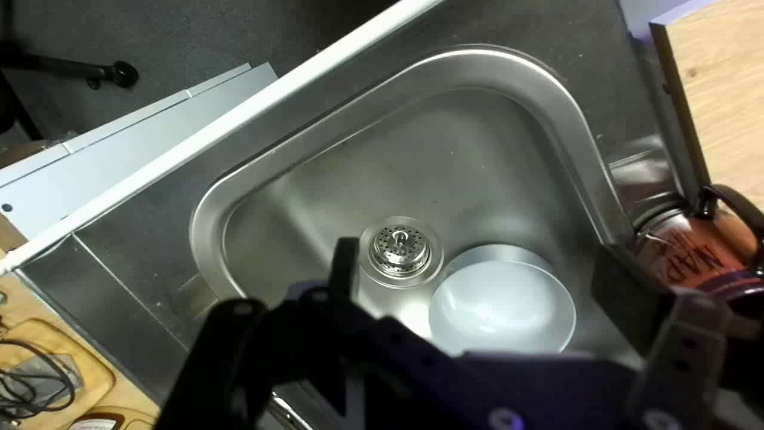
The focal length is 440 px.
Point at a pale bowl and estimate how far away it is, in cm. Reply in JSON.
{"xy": [501, 304], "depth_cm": 58.2}
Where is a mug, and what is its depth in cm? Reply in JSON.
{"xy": [695, 248], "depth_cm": 31.2}
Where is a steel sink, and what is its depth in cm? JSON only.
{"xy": [418, 155], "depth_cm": 51.6}
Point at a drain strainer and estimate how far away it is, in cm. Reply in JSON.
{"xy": [400, 246], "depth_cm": 58.1}
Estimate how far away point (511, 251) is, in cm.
54.1
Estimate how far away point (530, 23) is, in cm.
31.4
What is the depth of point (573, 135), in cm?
34.2
